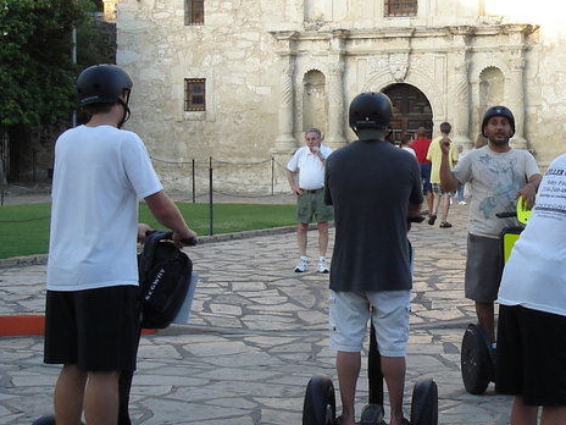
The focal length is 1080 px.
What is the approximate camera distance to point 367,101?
17.1 ft

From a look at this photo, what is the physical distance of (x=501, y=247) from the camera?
23.0ft

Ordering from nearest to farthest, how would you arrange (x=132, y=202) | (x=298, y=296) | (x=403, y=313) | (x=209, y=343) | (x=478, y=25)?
(x=132, y=202), (x=403, y=313), (x=209, y=343), (x=298, y=296), (x=478, y=25)

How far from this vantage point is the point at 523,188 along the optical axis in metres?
6.49

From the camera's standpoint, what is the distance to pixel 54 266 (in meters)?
4.31

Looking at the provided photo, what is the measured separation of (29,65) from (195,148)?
18.1ft

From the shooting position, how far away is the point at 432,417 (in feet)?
16.9

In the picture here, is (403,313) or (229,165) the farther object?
(229,165)

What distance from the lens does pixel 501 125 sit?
698cm

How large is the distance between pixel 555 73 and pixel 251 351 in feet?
72.5

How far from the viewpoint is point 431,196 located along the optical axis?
19.6 meters

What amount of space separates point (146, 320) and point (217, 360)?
12.8ft

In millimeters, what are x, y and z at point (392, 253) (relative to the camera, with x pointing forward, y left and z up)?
(5123, -522, -195)

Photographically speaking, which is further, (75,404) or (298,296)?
(298,296)

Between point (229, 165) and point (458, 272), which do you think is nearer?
point (458, 272)

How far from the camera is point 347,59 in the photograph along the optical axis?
103ft

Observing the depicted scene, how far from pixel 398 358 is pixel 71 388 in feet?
5.23

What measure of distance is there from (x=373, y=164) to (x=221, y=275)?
777cm

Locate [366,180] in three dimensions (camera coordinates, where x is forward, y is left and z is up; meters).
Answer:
(5.12, -0.40, 0.15)

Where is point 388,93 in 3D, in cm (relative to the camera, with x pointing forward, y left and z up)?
(3115, -307, 347)

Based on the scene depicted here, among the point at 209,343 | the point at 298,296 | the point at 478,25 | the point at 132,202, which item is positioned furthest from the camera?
the point at 478,25

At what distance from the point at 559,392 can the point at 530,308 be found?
12.7 inches

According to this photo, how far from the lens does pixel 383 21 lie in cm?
3081
